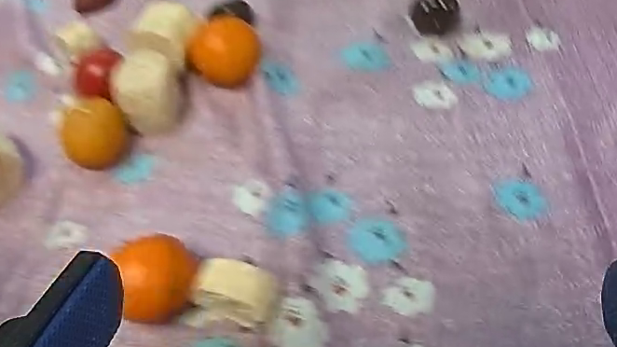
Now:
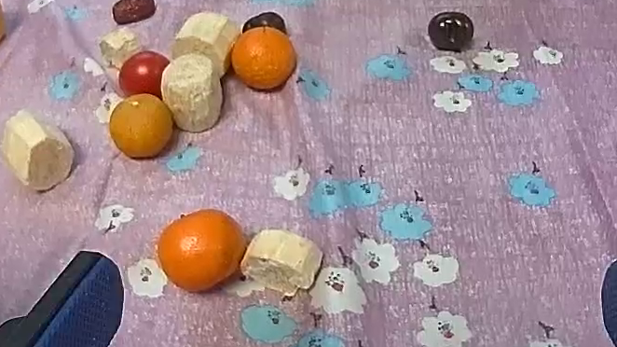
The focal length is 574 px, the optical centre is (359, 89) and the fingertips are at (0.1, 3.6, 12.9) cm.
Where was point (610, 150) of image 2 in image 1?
[610, 150]
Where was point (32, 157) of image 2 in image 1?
out of view
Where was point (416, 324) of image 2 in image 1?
out of view
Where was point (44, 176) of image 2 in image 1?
out of view
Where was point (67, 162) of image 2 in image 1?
[17, 175]
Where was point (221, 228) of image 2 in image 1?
[168, 256]
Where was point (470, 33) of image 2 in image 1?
[456, 15]
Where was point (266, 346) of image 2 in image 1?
out of view
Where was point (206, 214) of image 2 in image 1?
[153, 240]
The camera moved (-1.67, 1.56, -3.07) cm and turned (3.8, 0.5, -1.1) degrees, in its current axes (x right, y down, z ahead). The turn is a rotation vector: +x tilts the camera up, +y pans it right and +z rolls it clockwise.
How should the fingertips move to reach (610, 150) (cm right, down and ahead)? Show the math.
Same point in image 1: (610, 150)
Lens distortion: noticeable, but triangulation still works here
Without the rotation = (610, 150) rotated by (-3.8, -0.5, 1.1) degrees = (605, 193)
Shift in y = 193 − 150 = 43 px
Pixels from centre = 193 − 89 = 104 px
Depth = (focal length × move down − pixels from centre × move ahead) ÷ shift = (574 × 1.56 − 104 × (-3.07)) ÷ 43 = (895.44 − (-319.28)) ÷ 43 = 1214.72 ÷ 43 = 28.2 cm
Right of the camera ≈ 13.3 cm
Down from the camera ≈ 3.2 cm
Offset = (right, down, depth) − fingertips = (13.3, 3.2, 28.2) − (0.1, 3.6, 12.9) = (13.2, -0.4, 15.3) cm
Between the fingers? no
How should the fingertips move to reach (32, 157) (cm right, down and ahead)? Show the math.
Same point in image 1: out of view, so can't triangulate
Depth ≈ 23.6 cm
Right of the camera ≈ -15.3 cm
Down from the camera ≈ 3.2 cm
Offset = (right, down, depth) − fingertips = (-15.3, 3.2, 23.6) − (0.1, 3.6, 12.9) = (-15.4, -0.4, 10.7) cm
Between the fingers? no
